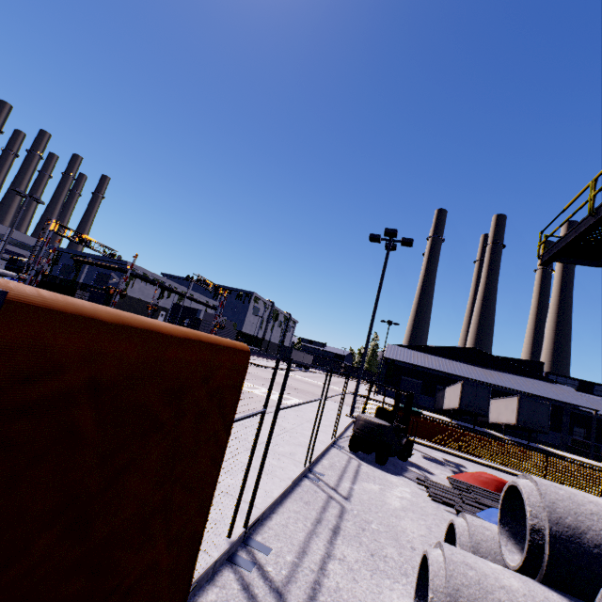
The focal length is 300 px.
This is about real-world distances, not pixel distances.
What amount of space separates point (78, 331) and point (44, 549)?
2.77 ft

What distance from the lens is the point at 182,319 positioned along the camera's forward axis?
65.7m

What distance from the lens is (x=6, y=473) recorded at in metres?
0.96

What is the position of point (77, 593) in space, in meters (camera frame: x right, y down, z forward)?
(-0.98, 1.28, 1.32)

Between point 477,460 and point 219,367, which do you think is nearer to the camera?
point 219,367

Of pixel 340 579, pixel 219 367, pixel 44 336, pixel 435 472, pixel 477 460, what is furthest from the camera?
pixel 477 460

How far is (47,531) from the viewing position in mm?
1133

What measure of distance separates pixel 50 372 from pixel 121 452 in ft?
1.97

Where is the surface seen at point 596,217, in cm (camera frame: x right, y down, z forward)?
(750, -211, 763)

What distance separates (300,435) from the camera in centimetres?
899

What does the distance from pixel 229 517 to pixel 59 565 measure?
3155mm

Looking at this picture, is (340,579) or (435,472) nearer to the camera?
(340,579)

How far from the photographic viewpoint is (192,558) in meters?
2.21

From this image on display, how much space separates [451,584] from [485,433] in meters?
34.4

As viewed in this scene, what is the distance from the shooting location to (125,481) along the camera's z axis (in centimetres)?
146

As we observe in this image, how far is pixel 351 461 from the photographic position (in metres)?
8.27

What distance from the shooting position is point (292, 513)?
4.69 meters

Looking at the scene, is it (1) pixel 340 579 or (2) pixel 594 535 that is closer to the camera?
(2) pixel 594 535

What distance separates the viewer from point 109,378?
1.26 meters

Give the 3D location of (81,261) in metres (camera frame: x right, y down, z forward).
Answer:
(-41.46, -7.37, 56.81)

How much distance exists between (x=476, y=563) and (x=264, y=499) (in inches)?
113

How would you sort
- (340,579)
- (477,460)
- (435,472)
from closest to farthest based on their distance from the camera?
(340,579) → (435,472) → (477,460)

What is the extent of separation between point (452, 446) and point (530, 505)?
1293 cm
